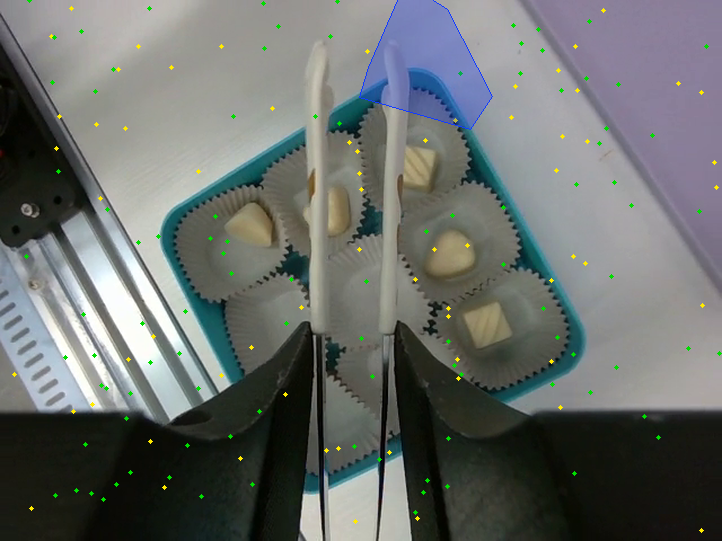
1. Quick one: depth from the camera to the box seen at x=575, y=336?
I'd say 23.2 cm.
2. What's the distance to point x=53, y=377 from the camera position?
I'd say 32.5 cm.
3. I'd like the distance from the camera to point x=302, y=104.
It's 29.9 cm away.
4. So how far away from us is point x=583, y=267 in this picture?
The camera is 27.5 cm from point x=583, y=267.
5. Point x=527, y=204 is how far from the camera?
Somewhere near 28.0 cm.
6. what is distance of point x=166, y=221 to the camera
Looks like 25.1 cm.
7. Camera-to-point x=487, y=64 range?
Roughly 28.2 cm.
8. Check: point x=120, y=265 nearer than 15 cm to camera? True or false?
false
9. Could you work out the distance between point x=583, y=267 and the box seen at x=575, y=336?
~6.3 cm
